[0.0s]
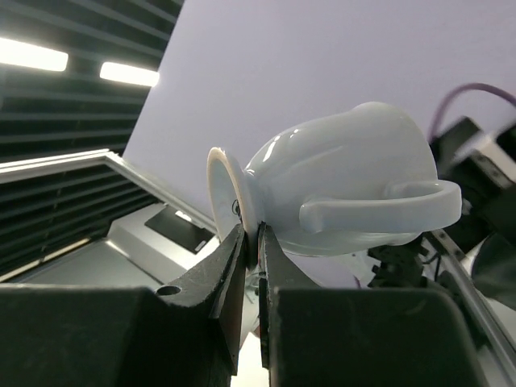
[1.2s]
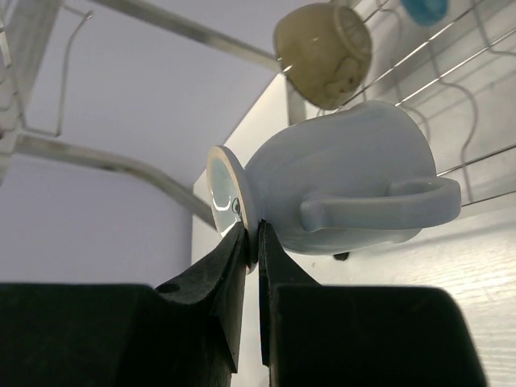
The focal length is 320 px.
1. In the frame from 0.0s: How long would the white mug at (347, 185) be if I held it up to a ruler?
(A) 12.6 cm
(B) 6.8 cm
A
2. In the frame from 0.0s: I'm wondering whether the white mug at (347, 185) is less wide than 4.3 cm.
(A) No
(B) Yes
A
